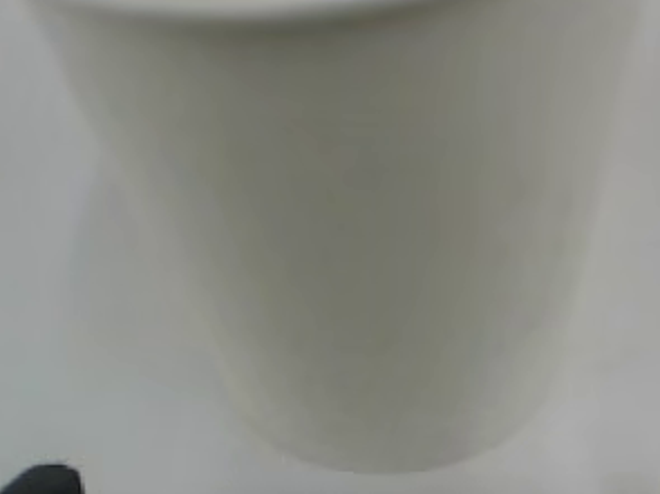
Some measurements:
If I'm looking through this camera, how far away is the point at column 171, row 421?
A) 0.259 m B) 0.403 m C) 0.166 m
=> C) 0.166 m
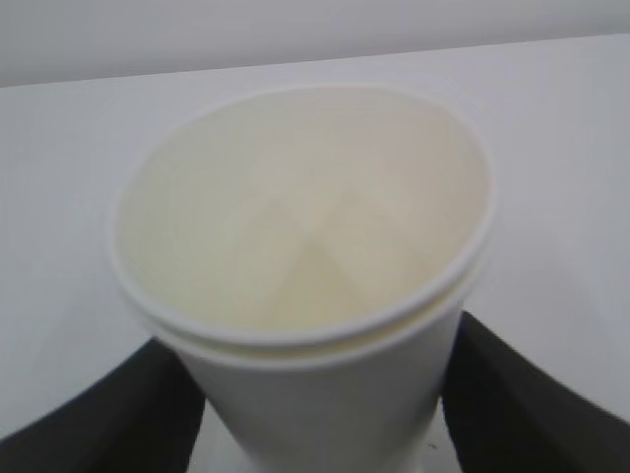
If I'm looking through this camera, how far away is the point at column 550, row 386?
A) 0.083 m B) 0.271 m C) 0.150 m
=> A) 0.083 m
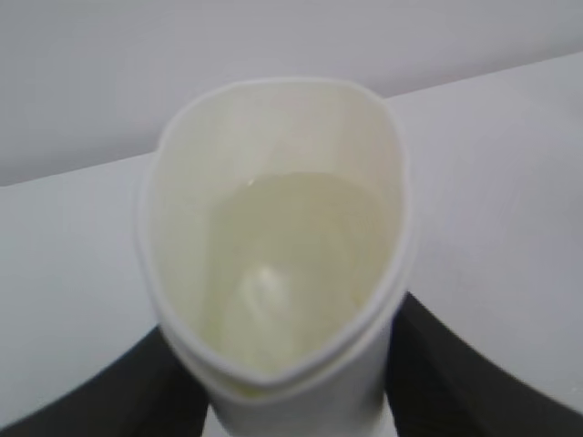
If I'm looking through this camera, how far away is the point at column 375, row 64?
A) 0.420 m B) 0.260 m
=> A) 0.420 m
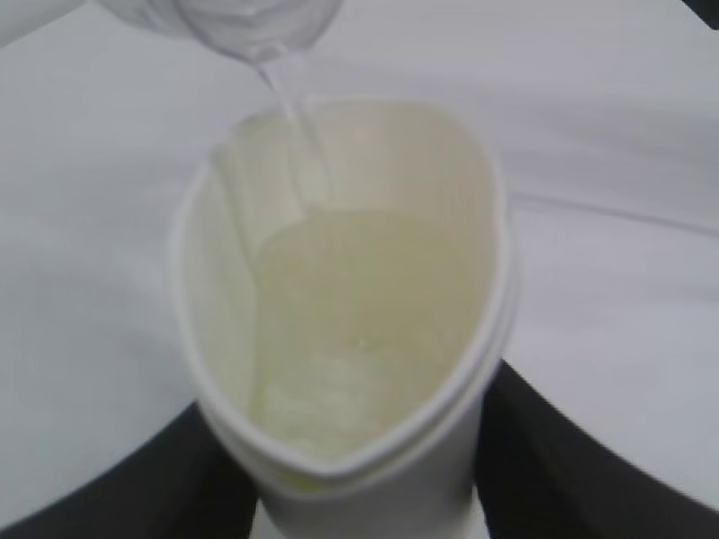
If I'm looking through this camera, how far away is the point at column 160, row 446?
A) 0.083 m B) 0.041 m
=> A) 0.083 m
